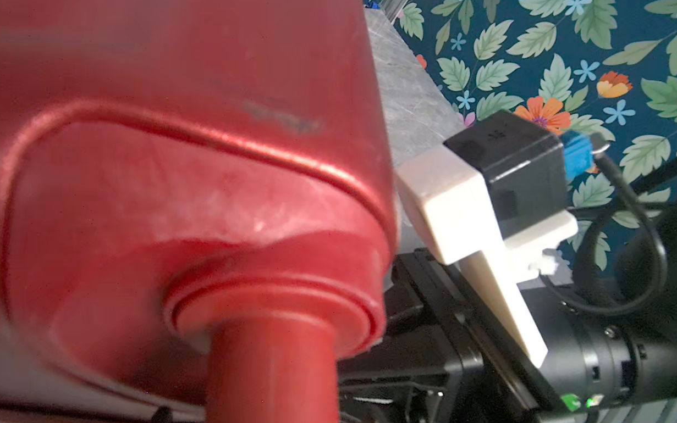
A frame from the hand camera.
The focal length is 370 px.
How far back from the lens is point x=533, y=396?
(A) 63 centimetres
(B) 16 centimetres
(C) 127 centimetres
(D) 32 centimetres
B
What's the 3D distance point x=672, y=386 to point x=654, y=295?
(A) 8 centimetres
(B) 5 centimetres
B
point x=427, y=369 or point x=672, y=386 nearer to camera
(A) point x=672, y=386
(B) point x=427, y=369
B
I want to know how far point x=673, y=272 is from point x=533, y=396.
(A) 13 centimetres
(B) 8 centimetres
B
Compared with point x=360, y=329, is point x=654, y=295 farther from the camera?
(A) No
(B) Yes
B
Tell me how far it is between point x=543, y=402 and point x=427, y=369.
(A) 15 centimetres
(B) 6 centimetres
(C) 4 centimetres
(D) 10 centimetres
C
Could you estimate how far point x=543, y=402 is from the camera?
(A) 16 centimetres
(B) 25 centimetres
A
